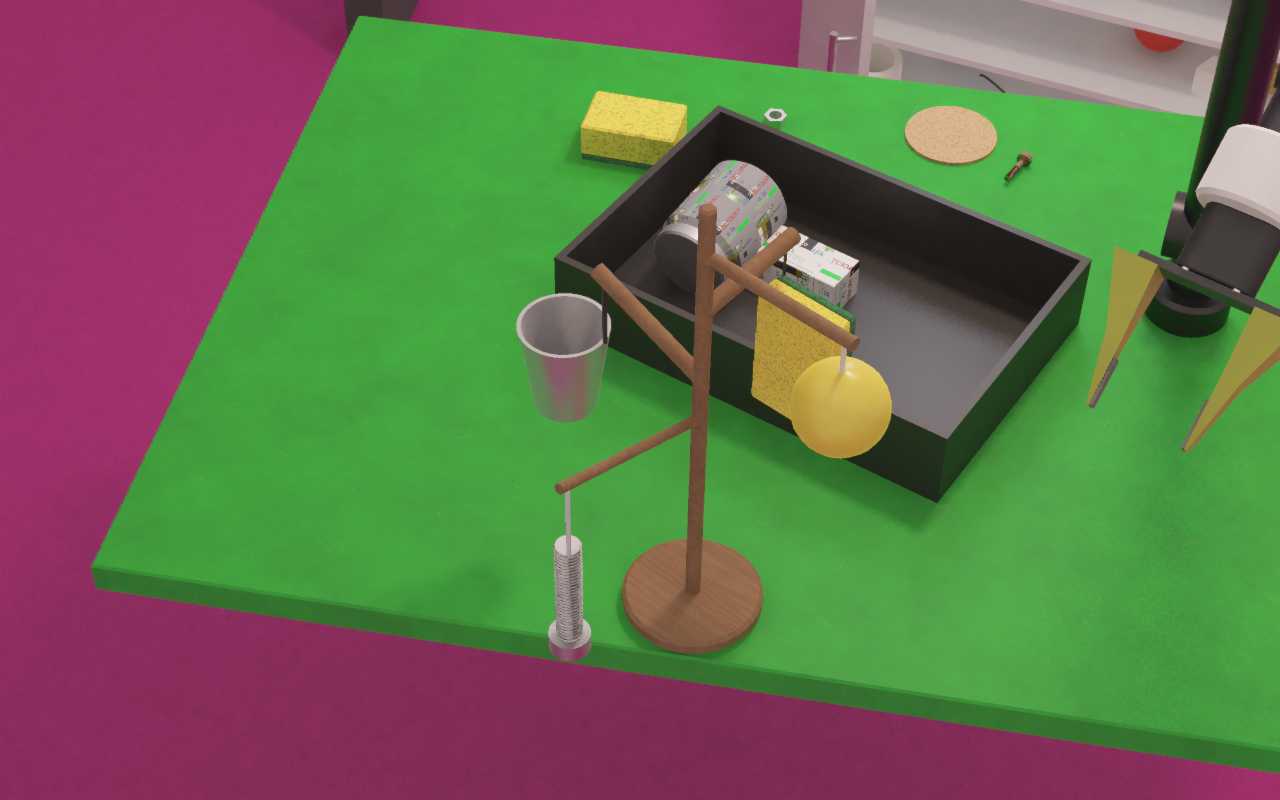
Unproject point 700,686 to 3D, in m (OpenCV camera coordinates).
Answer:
(0.071, 0.335, 2.536)

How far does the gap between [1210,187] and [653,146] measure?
2.589 ft

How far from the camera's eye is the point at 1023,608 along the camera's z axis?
1679 millimetres

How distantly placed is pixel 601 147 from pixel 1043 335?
0.476m

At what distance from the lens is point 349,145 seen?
2.078 meters

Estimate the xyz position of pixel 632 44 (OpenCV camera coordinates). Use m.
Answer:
(-0.012, -0.563, 3.435)

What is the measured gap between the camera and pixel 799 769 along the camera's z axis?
2454 mm

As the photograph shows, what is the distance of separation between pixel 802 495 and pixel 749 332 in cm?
19.3

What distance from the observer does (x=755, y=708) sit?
251.4 cm

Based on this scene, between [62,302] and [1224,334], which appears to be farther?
[62,302]

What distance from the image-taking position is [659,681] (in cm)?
254.1

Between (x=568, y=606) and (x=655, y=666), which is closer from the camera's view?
(x=568, y=606)

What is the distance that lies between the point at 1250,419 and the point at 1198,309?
0.361 ft

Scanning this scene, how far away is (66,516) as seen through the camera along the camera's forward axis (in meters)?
2.716

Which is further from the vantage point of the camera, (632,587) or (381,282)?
(381,282)

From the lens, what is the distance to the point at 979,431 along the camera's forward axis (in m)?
1.776

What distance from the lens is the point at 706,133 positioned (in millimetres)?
1991
